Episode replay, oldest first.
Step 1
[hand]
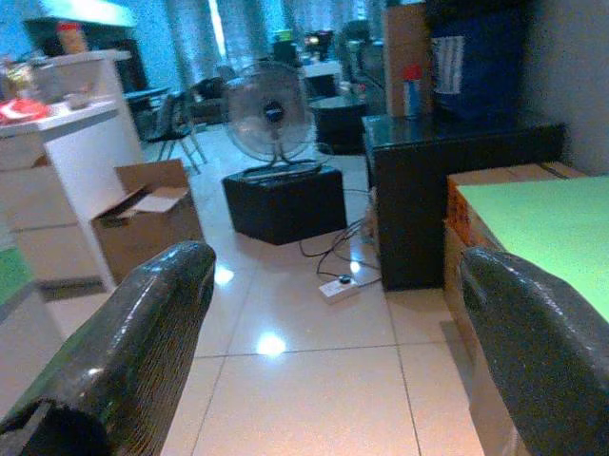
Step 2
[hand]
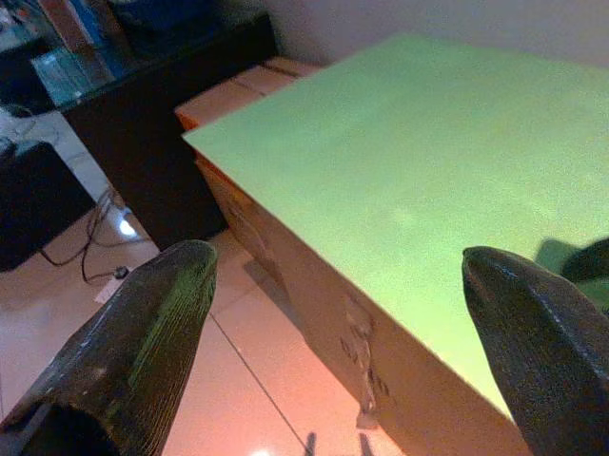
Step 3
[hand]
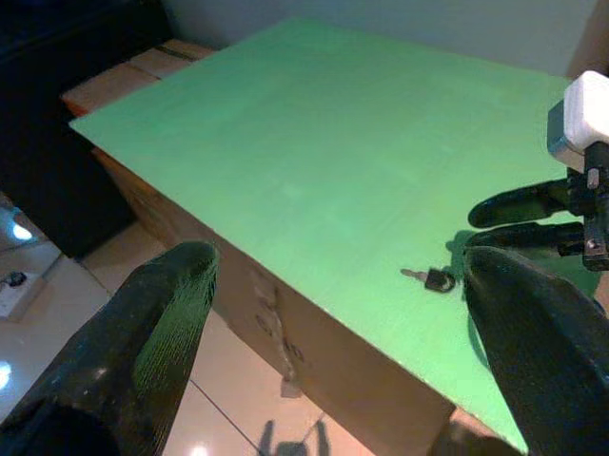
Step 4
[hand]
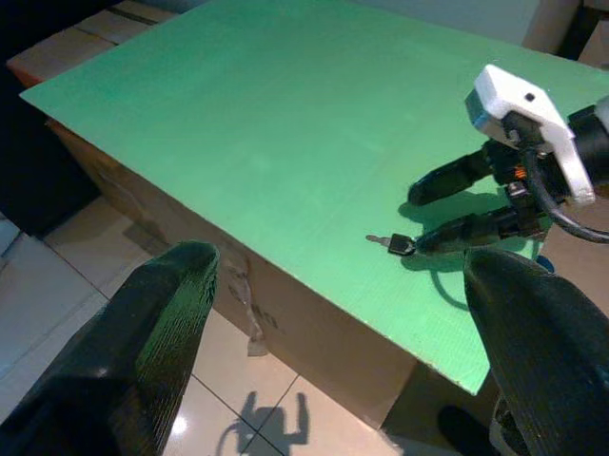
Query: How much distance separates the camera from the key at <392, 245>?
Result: 12.8 inches.
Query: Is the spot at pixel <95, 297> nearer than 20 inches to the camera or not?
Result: No.
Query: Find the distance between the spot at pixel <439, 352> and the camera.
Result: 10.9 inches.
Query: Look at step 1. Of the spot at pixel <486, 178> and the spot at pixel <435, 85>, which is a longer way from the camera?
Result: The spot at pixel <435, 85>.
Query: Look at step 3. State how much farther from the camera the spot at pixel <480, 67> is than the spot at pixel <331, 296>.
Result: 8.7 inches.
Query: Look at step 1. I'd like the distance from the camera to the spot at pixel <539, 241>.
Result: 21.8 inches.
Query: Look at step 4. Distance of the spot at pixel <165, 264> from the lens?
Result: 3.0 inches.
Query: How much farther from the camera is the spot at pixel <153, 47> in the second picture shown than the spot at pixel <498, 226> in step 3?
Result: 23.5 inches.
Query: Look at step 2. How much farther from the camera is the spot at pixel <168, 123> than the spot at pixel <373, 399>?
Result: 10.2 inches.
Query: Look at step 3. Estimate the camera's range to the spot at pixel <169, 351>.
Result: 2.8 inches.
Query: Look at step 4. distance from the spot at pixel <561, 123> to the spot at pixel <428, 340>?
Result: 6.5 inches.
